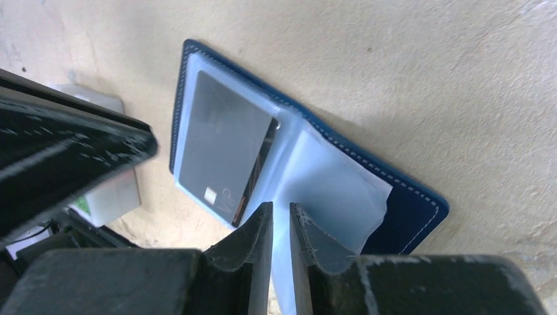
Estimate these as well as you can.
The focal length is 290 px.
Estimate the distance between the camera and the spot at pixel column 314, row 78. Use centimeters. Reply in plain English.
13.2 centimetres.
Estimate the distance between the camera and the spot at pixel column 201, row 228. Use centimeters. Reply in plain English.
Its depth is about 23.0 centimetres.
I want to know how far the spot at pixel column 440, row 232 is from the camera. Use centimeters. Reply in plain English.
12.5 centimetres or so.
